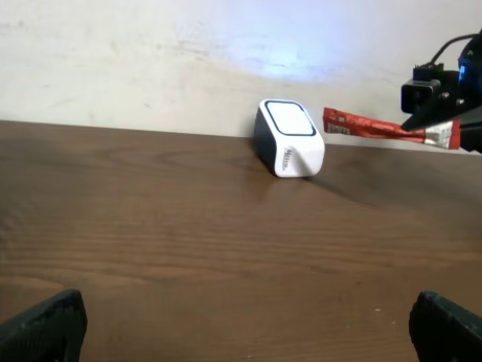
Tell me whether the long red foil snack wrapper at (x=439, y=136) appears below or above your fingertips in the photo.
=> In the photo, the long red foil snack wrapper at (x=439, y=136) is above the fingertips.
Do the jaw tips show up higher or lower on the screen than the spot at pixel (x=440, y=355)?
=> In the image, the jaw tips appear higher than the spot at pixel (x=440, y=355).
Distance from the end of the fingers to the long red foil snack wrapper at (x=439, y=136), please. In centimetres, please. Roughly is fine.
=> The fingertips are 35 centimetres from the long red foil snack wrapper at (x=439, y=136).
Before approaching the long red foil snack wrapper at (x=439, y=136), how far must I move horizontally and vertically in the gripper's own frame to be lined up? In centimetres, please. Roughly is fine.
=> The in-plane displacement from the gripper axis to the long red foil snack wrapper at (x=439, y=136) amounts to 21 centimetres to the right and 4 centimetres down.
